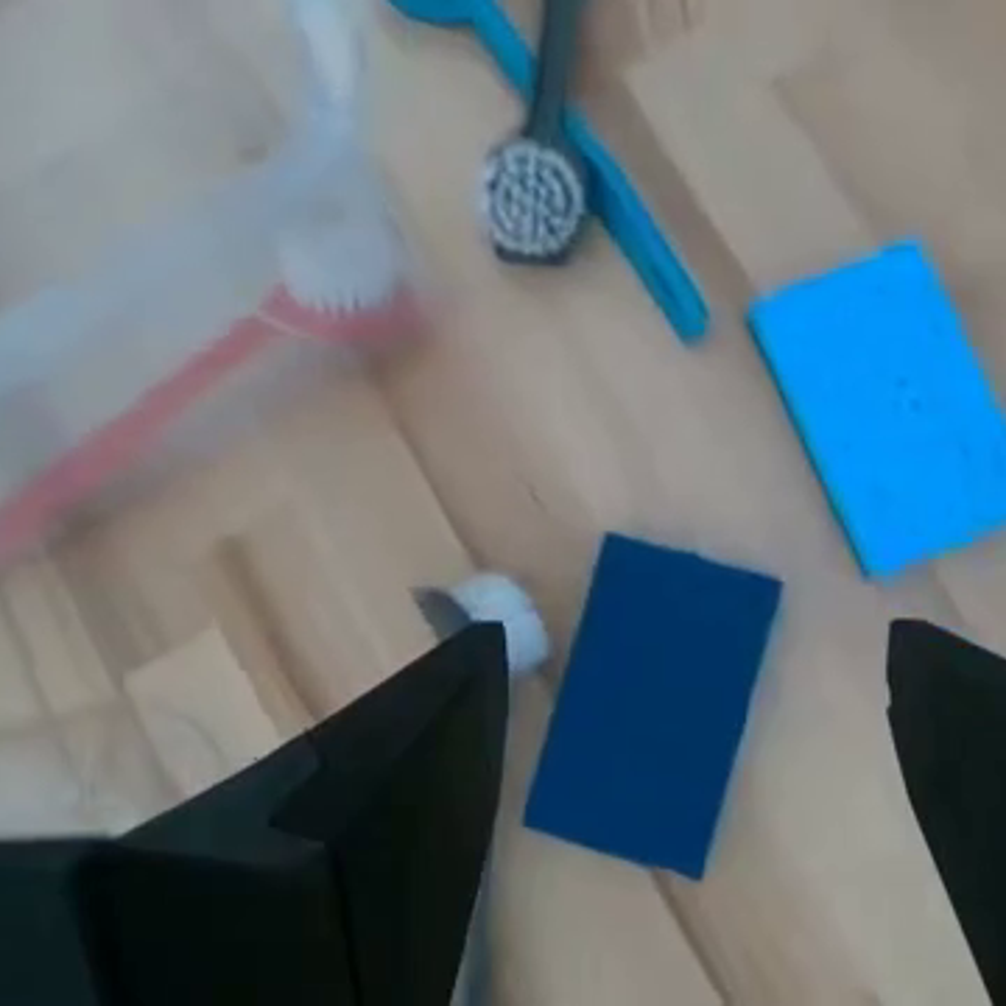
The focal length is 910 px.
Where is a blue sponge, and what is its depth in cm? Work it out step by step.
Position in the image: (859, 336)
Edge pixels: (832, 272), (958, 546)
Apparent size = √((958 − 832)² + (546 − 272)²) = 302 px
True size ≈ 10.3 cm
Distance from the camera = focal length × true size / apparent size = 910 × 10.3 / 302 = 31.0 cm
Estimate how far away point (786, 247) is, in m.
0.332
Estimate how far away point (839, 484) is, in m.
0.306
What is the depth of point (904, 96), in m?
0.335
